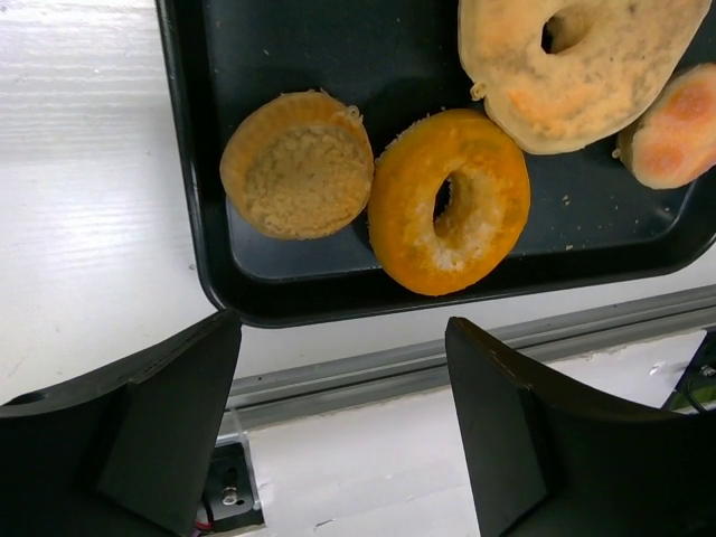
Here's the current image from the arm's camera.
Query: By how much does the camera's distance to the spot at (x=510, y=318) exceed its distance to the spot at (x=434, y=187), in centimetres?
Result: 11.7 centimeters
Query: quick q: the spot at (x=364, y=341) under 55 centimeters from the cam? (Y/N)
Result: Y
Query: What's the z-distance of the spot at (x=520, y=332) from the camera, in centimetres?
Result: 33.3 centimeters
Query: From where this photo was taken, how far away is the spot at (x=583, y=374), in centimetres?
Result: 37.4 centimeters
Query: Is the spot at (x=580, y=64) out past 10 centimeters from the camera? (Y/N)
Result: Y
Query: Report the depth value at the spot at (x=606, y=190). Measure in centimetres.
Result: 28.1 centimeters
